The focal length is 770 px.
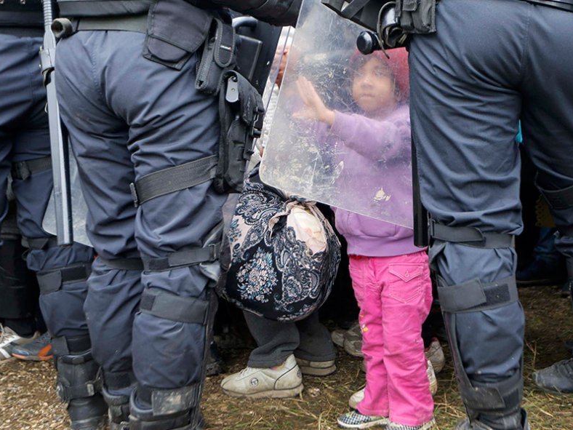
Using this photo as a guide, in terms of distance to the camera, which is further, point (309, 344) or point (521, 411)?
point (309, 344)

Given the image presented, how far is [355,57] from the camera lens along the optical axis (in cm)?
271

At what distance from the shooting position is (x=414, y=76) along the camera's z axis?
220cm

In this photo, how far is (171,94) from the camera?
2.36 meters

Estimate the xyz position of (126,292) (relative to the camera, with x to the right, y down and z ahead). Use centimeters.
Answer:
(-54, 26, 260)

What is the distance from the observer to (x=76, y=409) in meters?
2.90

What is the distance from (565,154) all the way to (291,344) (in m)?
1.42

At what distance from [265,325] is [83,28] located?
1.42m

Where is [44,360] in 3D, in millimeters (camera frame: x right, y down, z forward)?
(-1160, 698, 3672)

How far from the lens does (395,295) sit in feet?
8.98

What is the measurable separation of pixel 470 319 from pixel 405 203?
662 mm

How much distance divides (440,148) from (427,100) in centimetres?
14

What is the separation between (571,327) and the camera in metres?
3.70

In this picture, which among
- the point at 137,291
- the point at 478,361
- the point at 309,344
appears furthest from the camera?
the point at 309,344

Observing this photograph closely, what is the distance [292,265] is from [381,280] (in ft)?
1.26

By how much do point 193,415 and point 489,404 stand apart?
3.14 ft

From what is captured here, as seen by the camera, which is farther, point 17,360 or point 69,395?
point 17,360

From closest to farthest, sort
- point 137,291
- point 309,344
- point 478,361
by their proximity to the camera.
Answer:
point 478,361 < point 137,291 < point 309,344

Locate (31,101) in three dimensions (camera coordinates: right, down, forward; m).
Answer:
(-0.95, -0.42, 2.85)

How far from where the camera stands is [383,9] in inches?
88.9

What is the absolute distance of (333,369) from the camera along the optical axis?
3.31 m

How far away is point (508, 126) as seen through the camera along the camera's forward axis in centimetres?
216

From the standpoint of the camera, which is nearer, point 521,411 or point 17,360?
point 521,411
